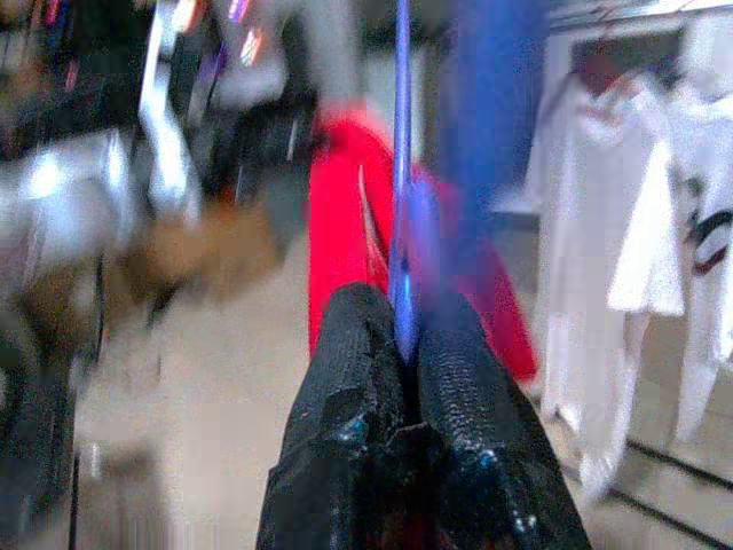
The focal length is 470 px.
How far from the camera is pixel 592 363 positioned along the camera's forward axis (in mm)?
777

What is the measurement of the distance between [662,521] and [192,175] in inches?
40.26

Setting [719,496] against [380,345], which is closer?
[380,345]

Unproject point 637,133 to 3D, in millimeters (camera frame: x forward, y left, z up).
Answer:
(563, -334, 167)

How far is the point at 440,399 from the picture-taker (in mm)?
62

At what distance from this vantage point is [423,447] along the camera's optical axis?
0.060 metres

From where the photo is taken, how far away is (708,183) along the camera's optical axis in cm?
55.2

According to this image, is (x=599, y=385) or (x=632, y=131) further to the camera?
(x=599, y=385)

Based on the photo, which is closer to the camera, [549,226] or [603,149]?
[603,149]

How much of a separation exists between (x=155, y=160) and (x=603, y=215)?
0.623m

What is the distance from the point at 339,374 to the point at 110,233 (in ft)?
0.780

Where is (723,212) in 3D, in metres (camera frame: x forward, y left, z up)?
(0.541, -0.423, 0.068)

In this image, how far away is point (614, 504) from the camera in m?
0.888

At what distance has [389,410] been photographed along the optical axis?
2.40 inches

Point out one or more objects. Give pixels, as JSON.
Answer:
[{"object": "purple hanger", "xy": [401, 229]}]

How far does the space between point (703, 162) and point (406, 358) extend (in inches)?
25.15

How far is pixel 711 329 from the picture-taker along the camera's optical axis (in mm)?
574

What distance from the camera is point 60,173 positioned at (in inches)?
9.65
